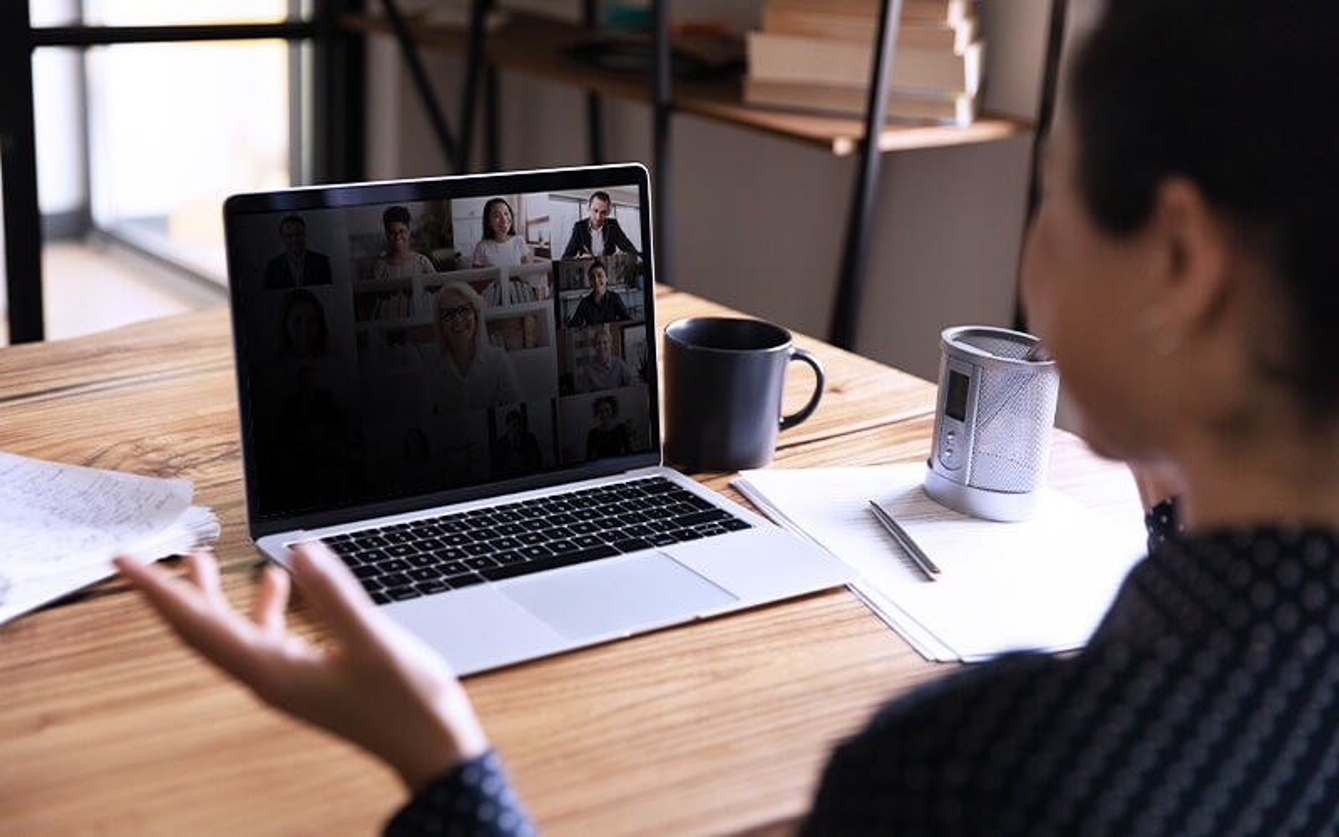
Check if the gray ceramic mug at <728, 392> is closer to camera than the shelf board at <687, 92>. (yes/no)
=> Yes.
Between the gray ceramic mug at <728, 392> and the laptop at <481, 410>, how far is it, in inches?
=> 6.7 inches.
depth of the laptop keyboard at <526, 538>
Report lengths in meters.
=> 1.409 meters.
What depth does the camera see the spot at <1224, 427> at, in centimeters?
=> 104.7 centimeters.
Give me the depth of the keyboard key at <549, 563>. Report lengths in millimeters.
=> 1378 millimeters.
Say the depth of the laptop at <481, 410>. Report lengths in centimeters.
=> 146.0 centimeters.
